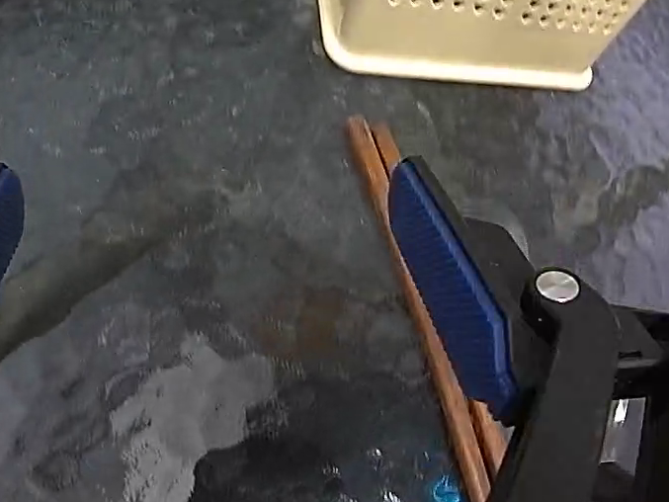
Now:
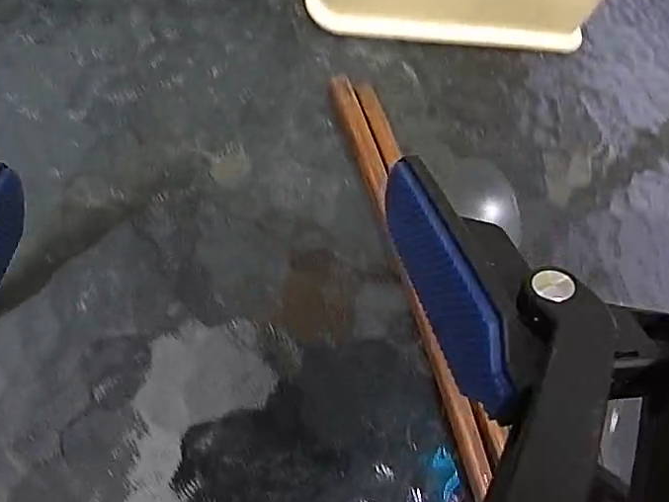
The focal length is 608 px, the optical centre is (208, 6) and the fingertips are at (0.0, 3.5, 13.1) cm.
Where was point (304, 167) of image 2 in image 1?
[319, 205]
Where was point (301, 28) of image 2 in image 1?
[319, 66]
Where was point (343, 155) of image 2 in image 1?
[358, 195]
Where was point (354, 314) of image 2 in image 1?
[366, 348]
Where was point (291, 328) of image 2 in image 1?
[304, 363]
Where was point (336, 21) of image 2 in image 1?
[353, 60]
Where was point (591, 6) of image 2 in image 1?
[602, 46]
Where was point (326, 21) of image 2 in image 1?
[344, 60]
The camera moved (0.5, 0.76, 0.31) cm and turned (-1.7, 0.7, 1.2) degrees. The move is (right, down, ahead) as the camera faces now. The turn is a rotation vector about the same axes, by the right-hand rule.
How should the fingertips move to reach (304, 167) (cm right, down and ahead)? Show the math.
Match in image 1: (319, 205)
Lens distortion: too large to triangulate
Depth by eye: about 19.6 cm
Right of the camera: about 3.2 cm
Down from the camera: about 5.4 cm
From the fingertips = (right, down, depth) - fingertips = (3.2, 5.4, 19.6) - (0.0, 3.5, 13.1) = (3.2, 1.9, 6.5) cm
Between the fingers? no
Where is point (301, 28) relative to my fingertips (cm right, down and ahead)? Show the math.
Match in image 1: (319, 66)
Lens distortion: too large to triangulate
Depth by eye: about 24.0 cm
Right of the camera = (x - centre x) * depth / focal length = (301 - 208) * 24.0 / 608 = 3.7 cm
Down from the camera = (y - centre y) * depth / focal length = (28 - 6) * 24.0 / 608 = 0.9 cm
From the fingertips = (right, down, depth) - fingertips = (3.7, 0.9, 24.0) - (0.0, 3.5, 13.1) = (3.7, -2.6, 10.9) cm
Between the fingers? no
